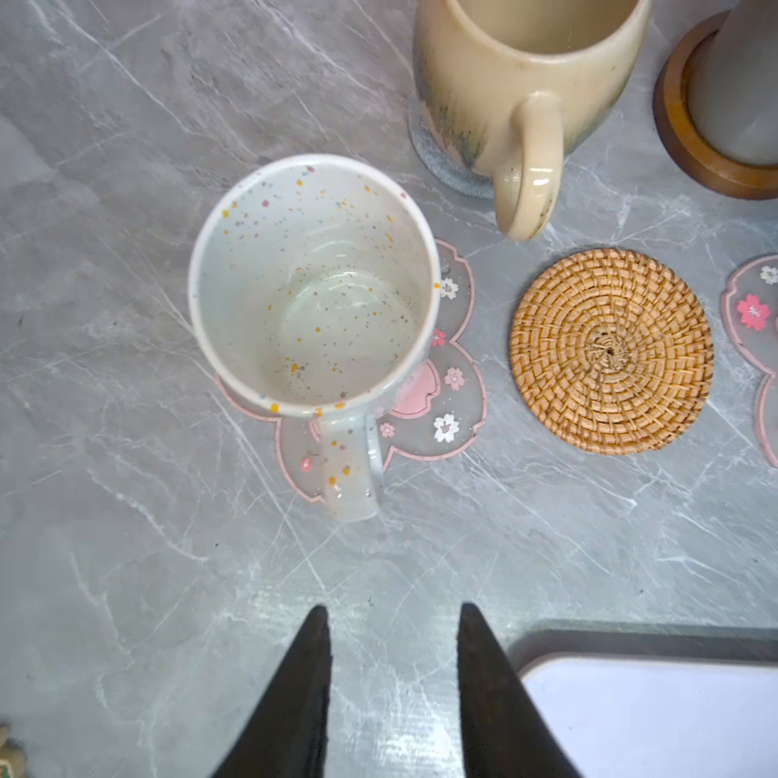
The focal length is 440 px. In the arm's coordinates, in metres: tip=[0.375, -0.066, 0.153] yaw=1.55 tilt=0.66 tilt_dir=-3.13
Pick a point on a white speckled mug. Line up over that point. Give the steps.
White speckled mug: at (312, 290)
Where the gripper would land: (402, 535)
Gap right in the image ≈ -0.051 m
Gap up in the image ≈ 0.125 m
Image right, in the arm's axes = (cos(yaw), sin(yaw)) = (cos(1.55), sin(1.55)) = (0.021, 1.000)
Image up, in the arm's axes = (-sin(yaw), cos(yaw)) = (-1.000, 0.021)
Move = gap right × image right + gap up × image up = -0.051 × (0.021, 1.000) + 0.125 × (-1.000, 0.021) = (-0.126, -0.048) m
Target = tip + move = (0.375, -0.066) + (-0.126, -0.048) = (0.249, -0.114) m
Length of the move = √((-0.126)² + (-0.048)²) = 0.135 m
Lined up already (within 0.02 m)? 0.135 ≥ 0.02, so no
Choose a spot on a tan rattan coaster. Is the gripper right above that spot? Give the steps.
Tan rattan coaster: at (611, 351)
Where the gripper would land: (402, 535)
Gap right in the image ≈ 0.114 m
Gap up in the image ≈ 0.091 m
Image right, in the arm's axes = (cos(yaw), sin(yaw)) = (cos(1.55), sin(1.55)) = (0.021, 1.000)
Image up, in the arm's axes = (-sin(yaw), cos(yaw)) = (-1.000, 0.021)
Move = gap right × image right + gap up × image up = 0.114 × (0.021, 1.000) + 0.091 × (-1.000, 0.021) = (-0.089, 0.116) m
Target = tip + move = (0.375, -0.066) + (-0.089, 0.116) = (0.286, 0.050) m
Length of the move = √((-0.089)² + 0.116²) = 0.146 m
Lined up (within 0.02 m)? 0.146 ≥ 0.02, so no
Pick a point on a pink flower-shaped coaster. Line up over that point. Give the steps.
Pink flower-shaped coaster: at (451, 411)
Where the gripper would land: (402, 535)
Gap right in the image ≈ 0.027 m
Gap up in the image ≈ 0.062 m
Image right, in the arm's axes = (cos(yaw), sin(yaw)) = (cos(1.55), sin(1.55)) = (0.021, 1.000)
Image up, in the arm's axes = (-sin(yaw), cos(yaw)) = (-1.000, 0.021)
Move = gap right × image right + gap up × image up = 0.027 × (0.021, 1.000) + 0.062 × (-1.000, 0.021) = (-0.061, 0.028) m
Target = tip + move = (0.375, -0.066) + (-0.061, 0.028) = (0.314, -0.038) m
Length of the move = √((-0.061)² + 0.028²) = 0.067 m
Lined up already (within 0.02 m)? 0.067 ≥ 0.02, so no
